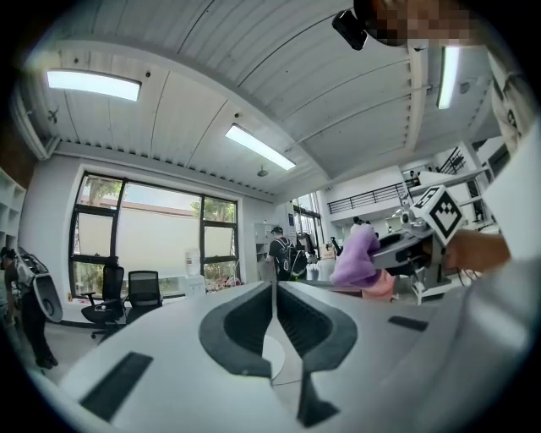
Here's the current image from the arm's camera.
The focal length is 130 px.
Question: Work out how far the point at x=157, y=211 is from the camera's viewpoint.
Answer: 6.8 ft

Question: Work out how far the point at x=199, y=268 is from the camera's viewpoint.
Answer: 6.5 ft

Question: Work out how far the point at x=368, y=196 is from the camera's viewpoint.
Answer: 20.0 ft

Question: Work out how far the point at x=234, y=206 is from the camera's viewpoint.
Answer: 11.4 ft

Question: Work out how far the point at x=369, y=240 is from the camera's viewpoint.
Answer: 0.6 ft

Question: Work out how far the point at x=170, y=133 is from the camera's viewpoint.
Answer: 4.5 ft

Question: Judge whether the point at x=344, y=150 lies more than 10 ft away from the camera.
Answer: No

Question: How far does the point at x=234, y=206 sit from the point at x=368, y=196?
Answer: 22.9 ft

